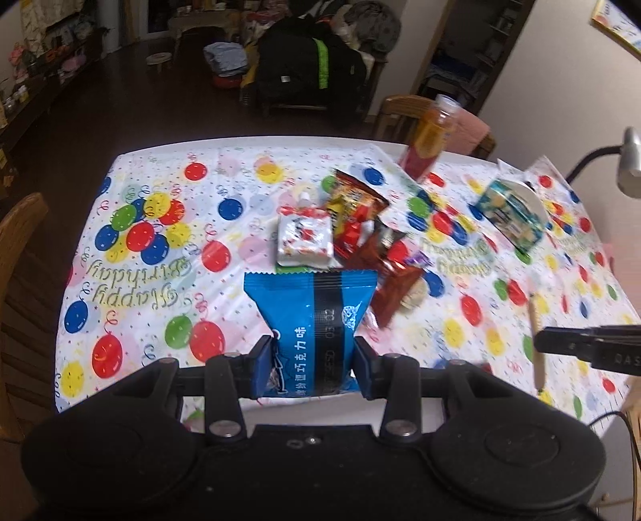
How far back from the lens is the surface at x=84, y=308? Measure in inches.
11.4 in

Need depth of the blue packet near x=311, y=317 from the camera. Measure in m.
0.137 m

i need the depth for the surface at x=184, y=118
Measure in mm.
1708 mm

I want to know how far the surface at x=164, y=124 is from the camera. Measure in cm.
164.7 cm

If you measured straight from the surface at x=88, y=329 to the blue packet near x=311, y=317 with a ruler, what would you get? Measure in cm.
31.0 cm

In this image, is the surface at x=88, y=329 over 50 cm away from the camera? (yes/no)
no

